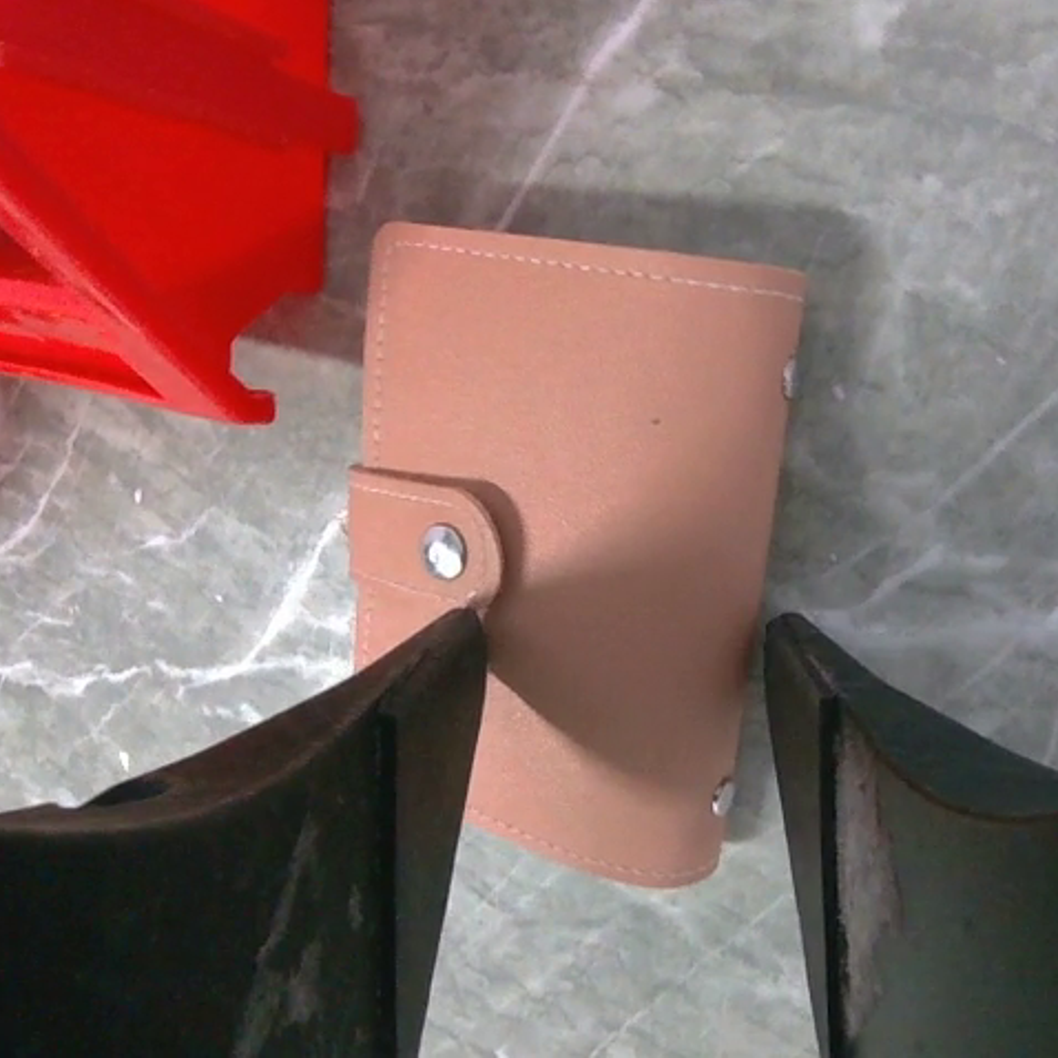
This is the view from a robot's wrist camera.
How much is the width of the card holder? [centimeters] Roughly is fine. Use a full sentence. The physical width of the card holder comes out to 7 centimeters.
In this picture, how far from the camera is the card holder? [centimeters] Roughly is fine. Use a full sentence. The photo places the card holder at a depth of 14 centimeters.
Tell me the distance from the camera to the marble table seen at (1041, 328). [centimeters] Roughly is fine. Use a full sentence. The marble table sits 13 centimeters from the camera.
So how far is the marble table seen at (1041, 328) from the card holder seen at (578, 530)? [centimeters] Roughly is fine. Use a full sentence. Between the marble table and the card holder, the distance is 8 centimeters.
